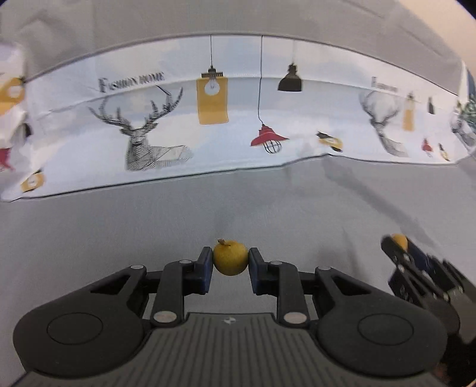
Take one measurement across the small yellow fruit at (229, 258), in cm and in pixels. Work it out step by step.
True span ≈ 2.2 cm
Opposite edges: (228, 275), (232, 240)
Span in pixels = sqrt((232 - 228)^2 + (275 - 240)^2) = 35 px
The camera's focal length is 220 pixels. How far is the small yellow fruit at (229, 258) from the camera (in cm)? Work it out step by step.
Depth = focal length * true span / span in pixels = 220 * 2.2 / 35 = 13.8 cm
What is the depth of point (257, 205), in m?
0.329
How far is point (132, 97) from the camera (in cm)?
35.9
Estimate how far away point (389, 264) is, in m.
0.280
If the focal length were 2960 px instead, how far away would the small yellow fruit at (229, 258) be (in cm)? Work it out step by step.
Depth = focal length * true span / span in pixels = 2960 * 2.2 / 35 = 186.1 cm
